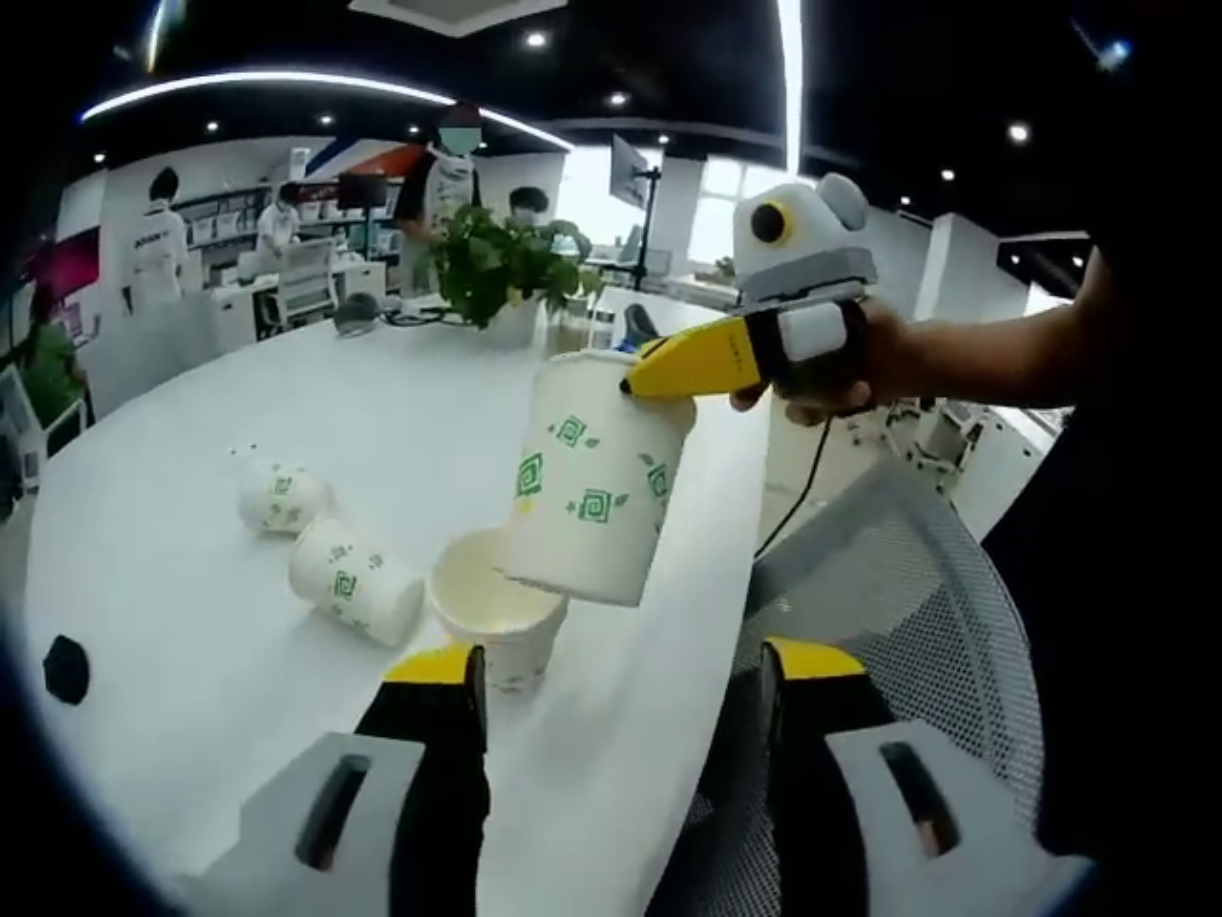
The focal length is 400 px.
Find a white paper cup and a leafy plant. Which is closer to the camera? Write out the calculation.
White paper cup: at (604, 447), depth ≈ 13.6 cm
Leafy plant: at (489, 262), depth ≈ 64.5 cm
Depths: 13.6 < 64.5
Answer: white paper cup
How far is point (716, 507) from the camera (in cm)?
44.0
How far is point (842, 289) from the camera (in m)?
0.164
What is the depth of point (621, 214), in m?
4.929
